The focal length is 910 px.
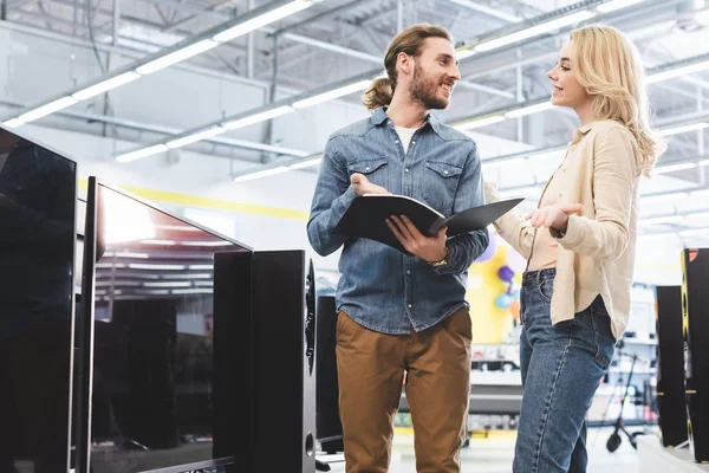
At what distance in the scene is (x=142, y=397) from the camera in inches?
78.4

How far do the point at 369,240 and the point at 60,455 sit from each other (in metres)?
0.82

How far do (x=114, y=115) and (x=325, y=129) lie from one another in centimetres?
322

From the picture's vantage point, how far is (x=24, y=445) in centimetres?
144

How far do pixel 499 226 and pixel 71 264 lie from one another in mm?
1098

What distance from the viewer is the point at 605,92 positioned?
1993 millimetres

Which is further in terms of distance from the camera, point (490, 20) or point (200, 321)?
point (490, 20)

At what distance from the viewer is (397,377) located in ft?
6.41

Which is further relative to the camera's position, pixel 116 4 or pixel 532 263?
pixel 116 4

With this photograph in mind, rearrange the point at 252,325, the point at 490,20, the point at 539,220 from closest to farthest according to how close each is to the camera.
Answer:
the point at 539,220, the point at 252,325, the point at 490,20

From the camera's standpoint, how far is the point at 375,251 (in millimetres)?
2025

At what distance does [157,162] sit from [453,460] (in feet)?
34.4

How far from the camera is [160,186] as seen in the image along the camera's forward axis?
11875 millimetres

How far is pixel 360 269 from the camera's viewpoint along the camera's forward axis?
6.64 feet

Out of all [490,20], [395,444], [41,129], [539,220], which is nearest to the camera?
[539,220]

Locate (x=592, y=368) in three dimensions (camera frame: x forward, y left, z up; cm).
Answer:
(189, -50, -27)

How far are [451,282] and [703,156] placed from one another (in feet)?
35.0

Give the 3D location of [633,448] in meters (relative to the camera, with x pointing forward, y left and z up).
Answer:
(8.92, -2.74, -2.08)

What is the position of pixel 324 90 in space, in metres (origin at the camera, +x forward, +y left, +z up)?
(8.58, 0.28, 1.38)

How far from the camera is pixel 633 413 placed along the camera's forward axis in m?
14.6

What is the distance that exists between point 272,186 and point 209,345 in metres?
10.8

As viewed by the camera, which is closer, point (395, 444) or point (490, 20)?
point (395, 444)

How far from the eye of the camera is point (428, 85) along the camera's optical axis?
2109 millimetres
